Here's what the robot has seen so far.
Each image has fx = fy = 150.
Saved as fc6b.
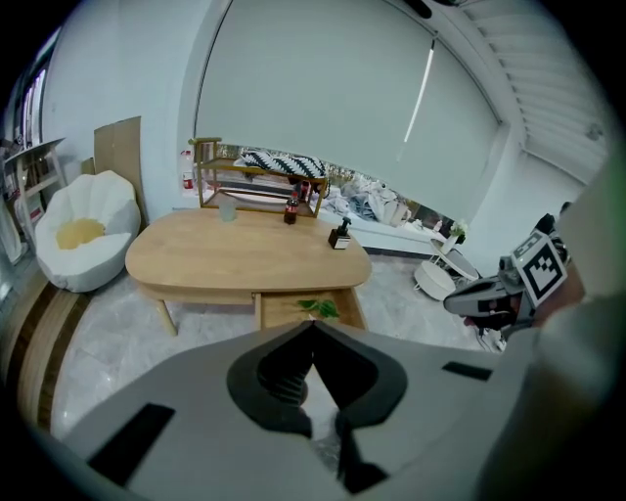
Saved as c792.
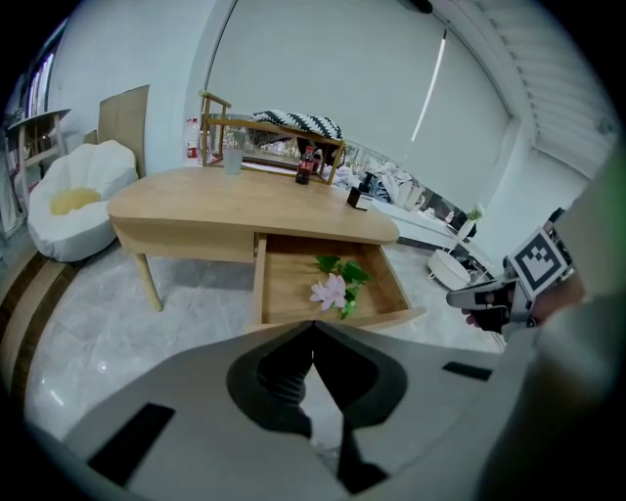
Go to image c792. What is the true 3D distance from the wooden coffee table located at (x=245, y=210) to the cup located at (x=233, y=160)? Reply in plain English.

I get 33.1 centimetres.

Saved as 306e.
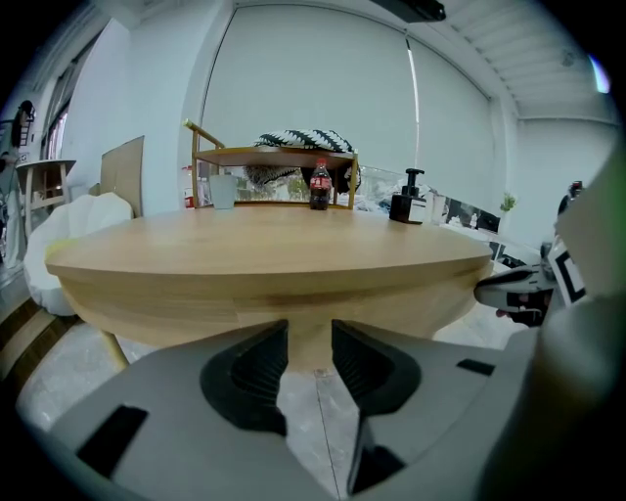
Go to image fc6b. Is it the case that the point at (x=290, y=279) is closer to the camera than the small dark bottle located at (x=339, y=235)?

Yes

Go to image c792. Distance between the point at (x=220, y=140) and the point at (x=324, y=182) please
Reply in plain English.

Roughly 69.3 centimetres.

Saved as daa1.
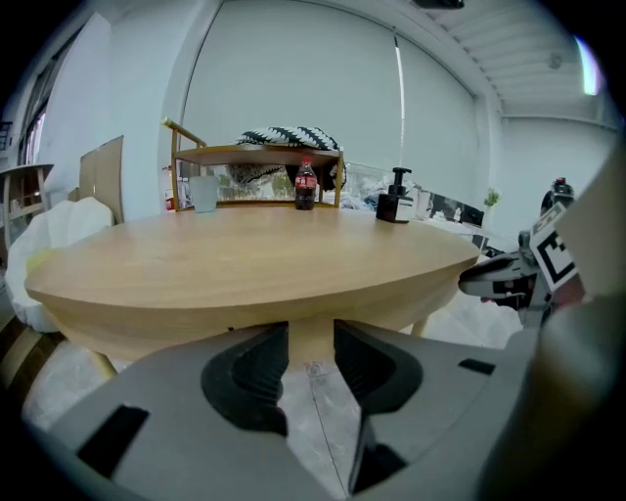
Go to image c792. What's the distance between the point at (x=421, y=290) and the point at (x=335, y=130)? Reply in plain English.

They're about 123.1 centimetres apart.

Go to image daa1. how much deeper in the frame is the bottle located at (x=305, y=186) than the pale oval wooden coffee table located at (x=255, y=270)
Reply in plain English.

Roughly 31.8 centimetres farther from the camera.

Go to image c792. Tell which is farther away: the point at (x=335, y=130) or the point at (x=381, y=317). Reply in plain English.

The point at (x=335, y=130) sits farther back.

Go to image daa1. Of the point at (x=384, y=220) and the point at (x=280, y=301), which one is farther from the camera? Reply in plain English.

I'd go with the point at (x=384, y=220).

